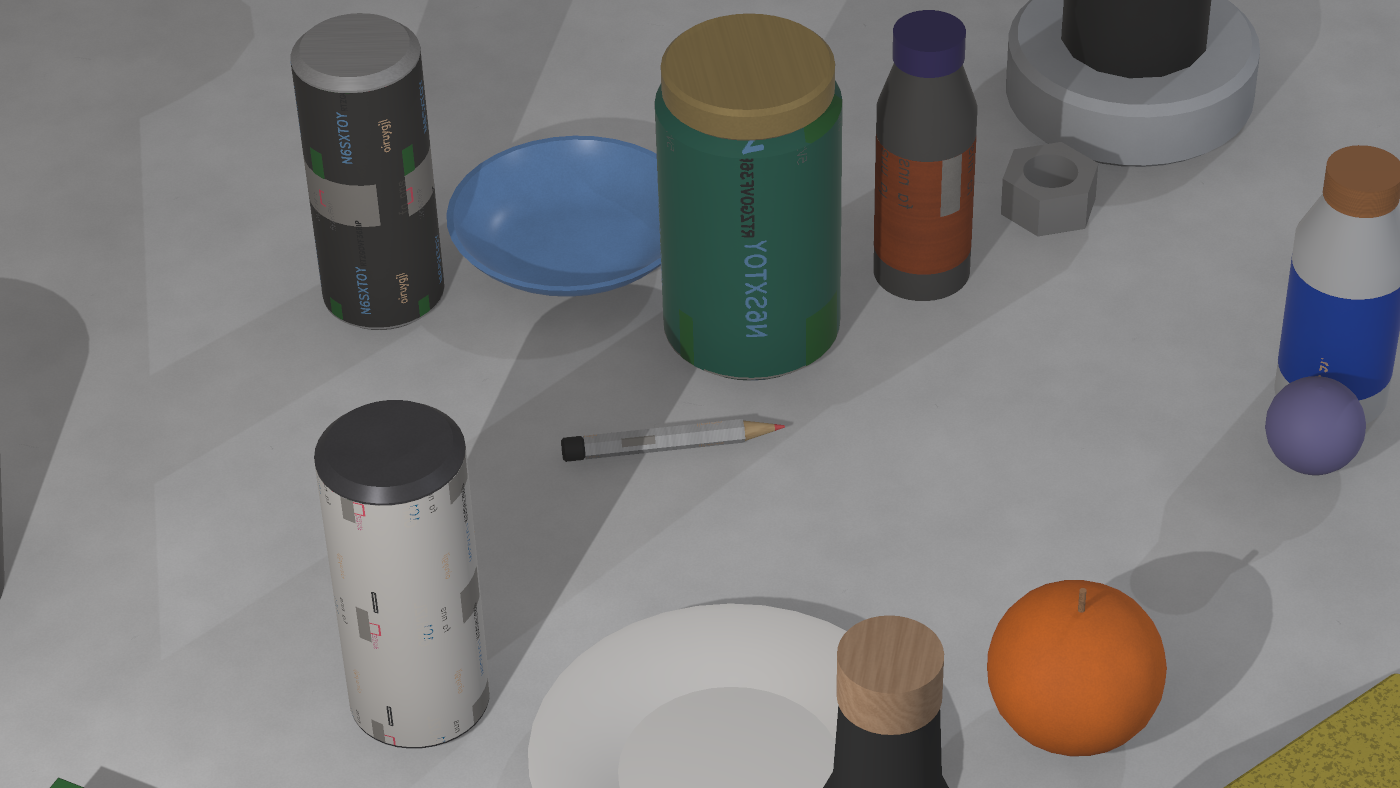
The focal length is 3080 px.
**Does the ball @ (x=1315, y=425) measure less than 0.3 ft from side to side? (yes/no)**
Yes

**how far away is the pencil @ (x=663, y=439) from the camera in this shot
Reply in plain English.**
The depth is 4.1 ft.

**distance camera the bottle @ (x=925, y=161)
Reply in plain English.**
The bottle @ (x=925, y=161) sits about 4.2 ft away.

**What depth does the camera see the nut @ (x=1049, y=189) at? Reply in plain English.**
Somewhere near 4.4 ft.

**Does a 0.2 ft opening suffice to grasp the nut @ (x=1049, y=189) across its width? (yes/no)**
Yes

